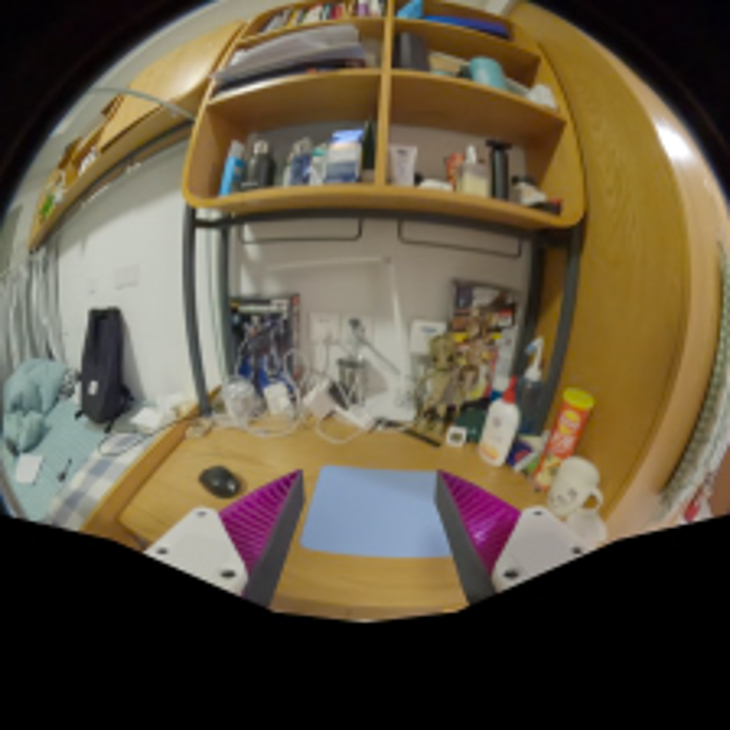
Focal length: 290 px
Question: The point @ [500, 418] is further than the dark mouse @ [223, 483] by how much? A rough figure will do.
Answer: 93 millimeters

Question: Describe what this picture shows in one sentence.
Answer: A two-fingered gripper is over a cluttered wooden desk with shelves above it, and part of a bed with a dark bag on it is visible to the left.

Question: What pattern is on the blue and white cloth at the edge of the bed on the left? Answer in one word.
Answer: Checked

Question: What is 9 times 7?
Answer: It is 63

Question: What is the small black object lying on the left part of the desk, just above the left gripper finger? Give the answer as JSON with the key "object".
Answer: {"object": "computer mouse"}

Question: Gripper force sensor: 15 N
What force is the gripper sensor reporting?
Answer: 15 N

